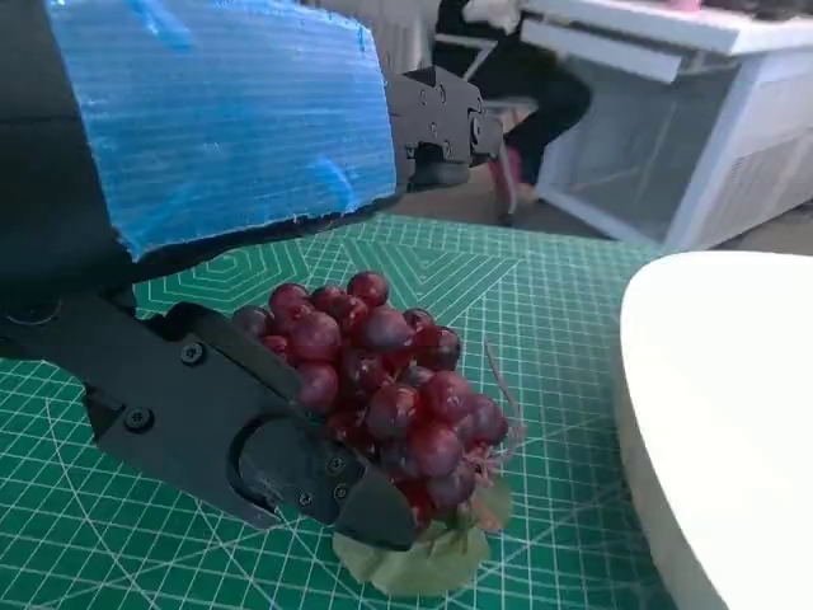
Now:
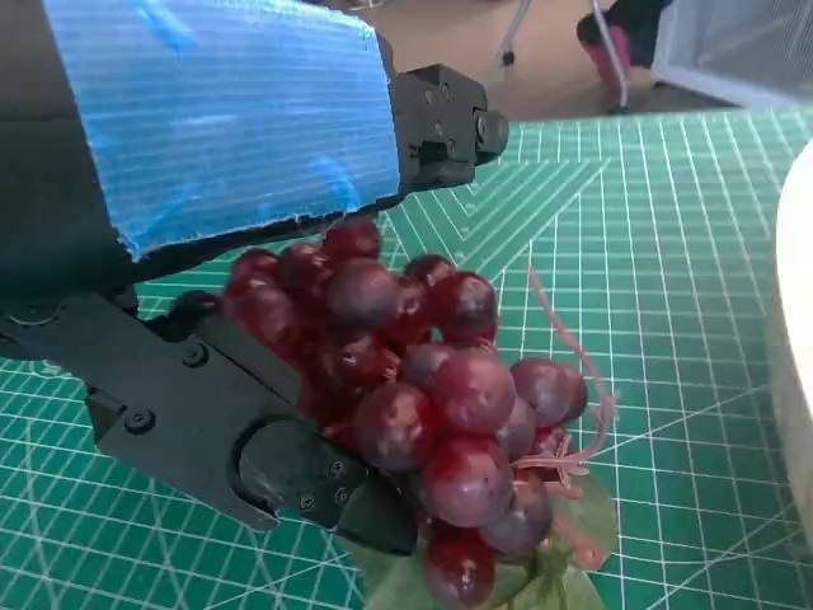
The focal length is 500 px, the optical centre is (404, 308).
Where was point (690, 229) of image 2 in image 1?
[571, 314]
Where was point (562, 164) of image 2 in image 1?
[487, 258]
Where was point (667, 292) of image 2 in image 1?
[556, 353]
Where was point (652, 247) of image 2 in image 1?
[547, 324]
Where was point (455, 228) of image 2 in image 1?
[412, 291]
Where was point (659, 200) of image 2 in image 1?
[552, 292]
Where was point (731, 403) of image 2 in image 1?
[592, 422]
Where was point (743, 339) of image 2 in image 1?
[600, 386]
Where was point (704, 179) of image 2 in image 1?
[580, 283]
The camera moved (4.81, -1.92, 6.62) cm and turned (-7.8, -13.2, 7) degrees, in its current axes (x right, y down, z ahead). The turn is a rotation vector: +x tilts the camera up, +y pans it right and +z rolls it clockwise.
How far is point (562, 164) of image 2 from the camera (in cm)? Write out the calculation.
Same point in image 1: (487, 258)
Lens distortion: small
Corrected for the turn = (487, 258) rotated by (7.8, 13.2, -7) degrees = (604, 164)
Shift in x = 604 - 562 = 42 px
Pixels from centre = 604 - 404 = 200 px
Depth = (focal length * move right - pixels from centre * move ahead) / shift = (500 * 4.81 - 200 * 6.62) / 42 = (2405 - 1324) / 42 = 1081 / 42 = 25.7 cm
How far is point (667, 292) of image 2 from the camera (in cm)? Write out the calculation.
Same point in image 1: (556, 353)
Lens distortion: small
Corrected for the turn = (556, 353) rotated by (7.8, 13.2, -7) degrees = (694, 257)
Shift in y = 257 - 292 = -35 px
Pixels from centre = 257 - 308 = -51 px
Depth = (focal length * move down - pixels from centre * move ahead) / shift = (500 * (-1.92) - (-51) * 6.62) / (-35) = (-960 - (-337.62)) / (-35) = -622.38 / (-35) = 17.8 cm
